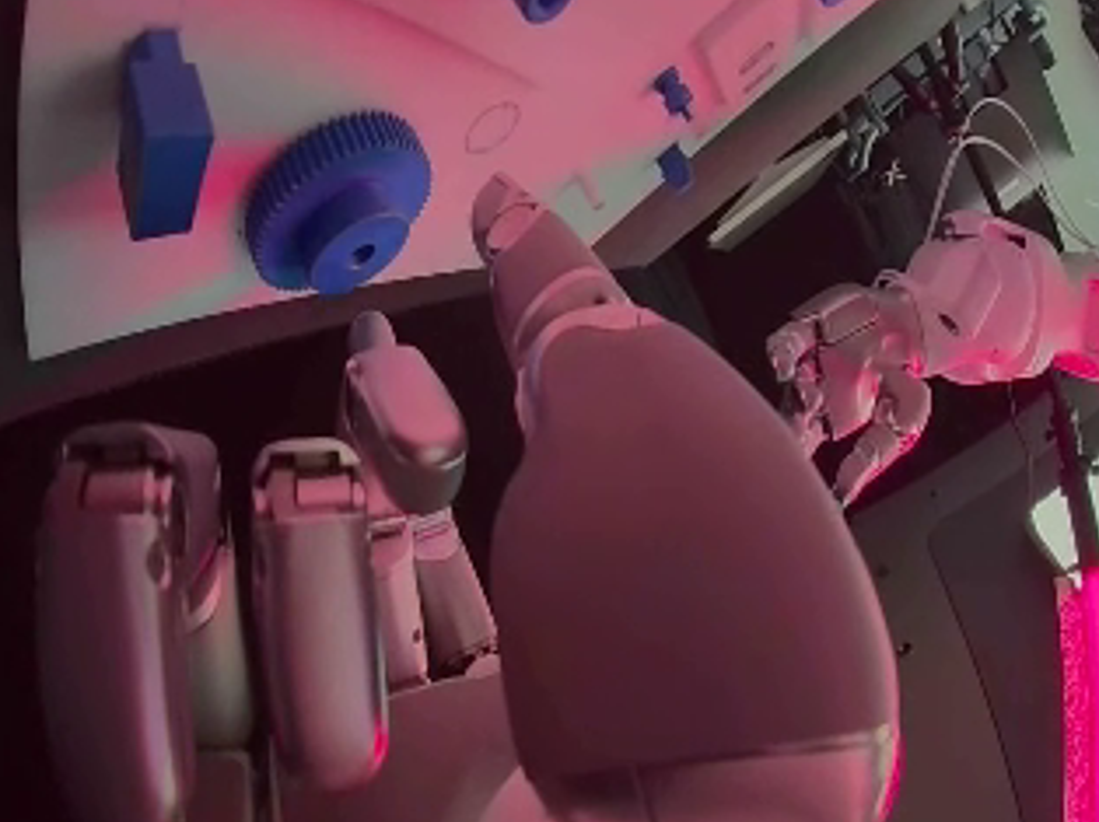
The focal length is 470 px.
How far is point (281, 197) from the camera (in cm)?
11.2
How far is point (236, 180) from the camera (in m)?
0.108
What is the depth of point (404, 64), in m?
0.112
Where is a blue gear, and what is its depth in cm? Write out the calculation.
Position in the image: (337, 197)
Edge pixels: (262, 279), (410, 131)
Apparent span = sqrt((410 - 262)**2 + (279 - 131)**2) = 209 px
True span ~ 5.6 cm
Depth = focal length * true span / apparent span = 470 * 5.6 / 209 = 12.6 cm
